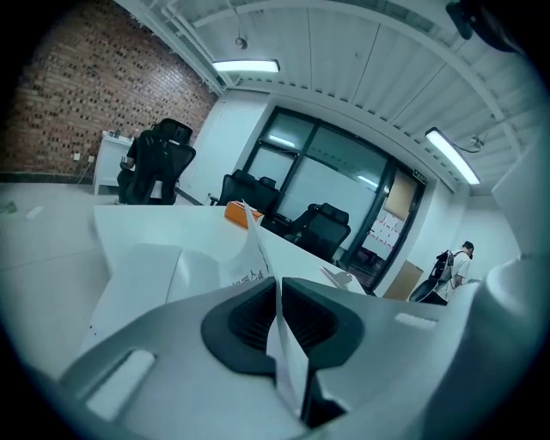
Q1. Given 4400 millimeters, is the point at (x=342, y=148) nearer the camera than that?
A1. Yes

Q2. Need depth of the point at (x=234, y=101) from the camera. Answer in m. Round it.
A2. 2.13 meters

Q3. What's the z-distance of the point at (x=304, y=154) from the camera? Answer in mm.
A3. 2259 millimeters

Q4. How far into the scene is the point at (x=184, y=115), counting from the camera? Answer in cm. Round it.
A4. 182 centimeters

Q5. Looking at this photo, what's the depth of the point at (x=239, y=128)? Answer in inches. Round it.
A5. 84 inches

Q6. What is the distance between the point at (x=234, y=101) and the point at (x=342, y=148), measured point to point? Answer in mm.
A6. 2416 millimeters

